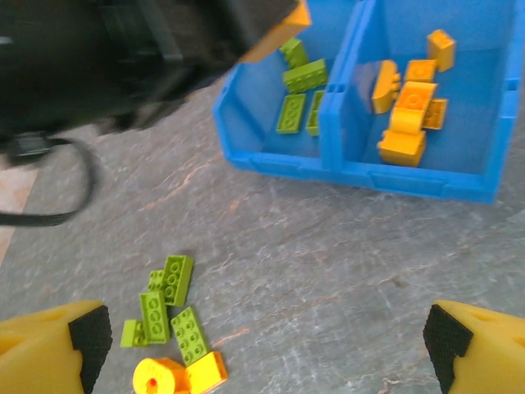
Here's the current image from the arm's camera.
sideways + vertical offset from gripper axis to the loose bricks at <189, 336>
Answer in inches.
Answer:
3.6 inches to the left / 9.8 inches down
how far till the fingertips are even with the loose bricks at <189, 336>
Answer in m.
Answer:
0.202 meters
